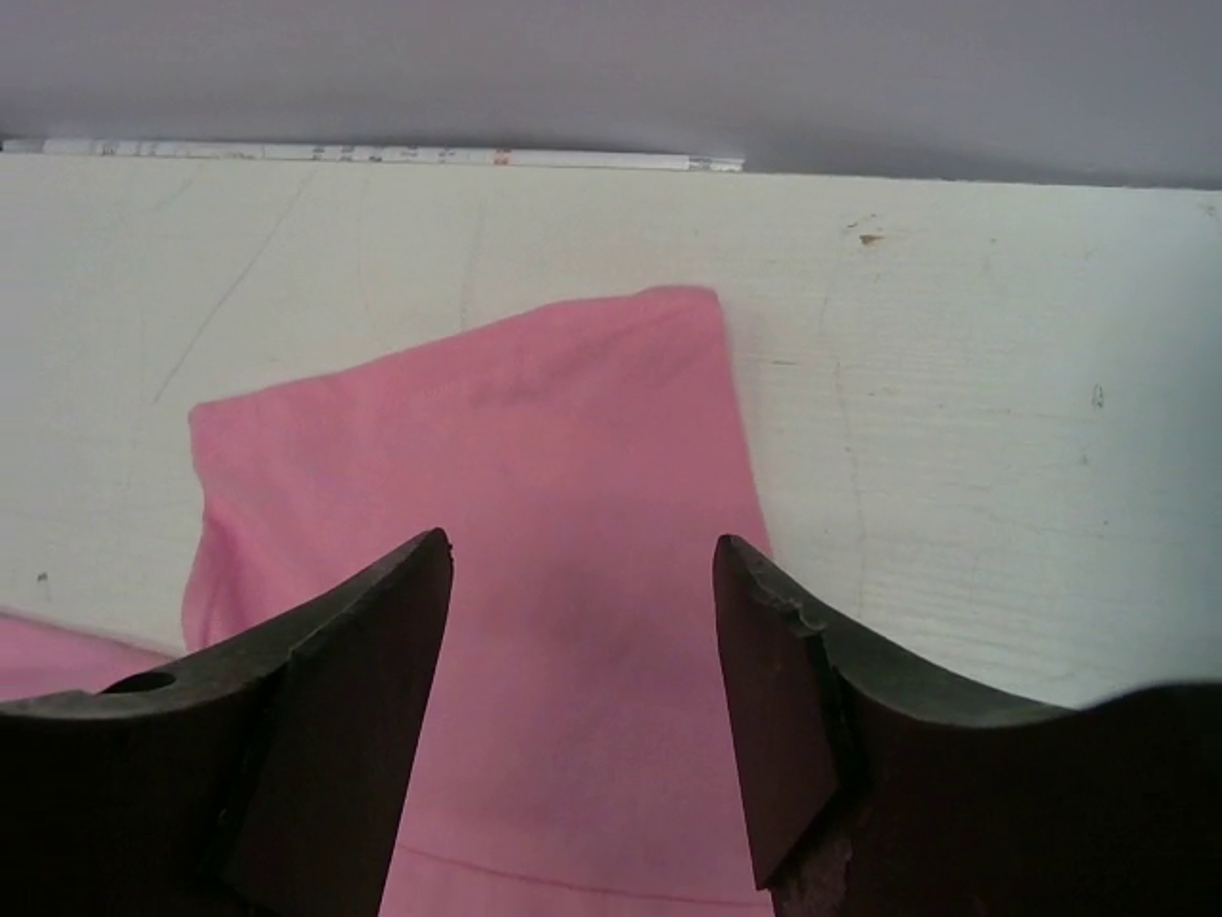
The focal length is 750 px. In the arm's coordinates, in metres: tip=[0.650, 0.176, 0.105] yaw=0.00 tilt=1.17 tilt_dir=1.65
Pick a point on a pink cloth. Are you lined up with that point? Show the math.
Pink cloth: at (566, 434)
Going straight down, the gripper lands at: (639, 594)
Offset right in the image ≈ -0.022 m
Offset up in the image ≈ 0.050 m
Image right, in the arm's axes = (cos(yaw), sin(yaw)) = (cos(0.00), sin(0.00)) = (1.000, 0.000)
Image up, in the arm's axes = (-sin(yaw), cos(yaw)) = (0.000, 1.000)
Move = offset right × image right + offset up × image up = -0.022 × (1.000, 0.000) + 0.050 × (0.000, 1.000) = (-0.022, 0.050) m
Goal = tip + move = (0.650, 0.176) + (-0.022, 0.050) = (0.628, 0.226) m
Distance to move = √((-0.022)² + 0.050²) = 0.055 m
Lined up (within 0.02 m)? 0.055 ≥ 0.02, so no
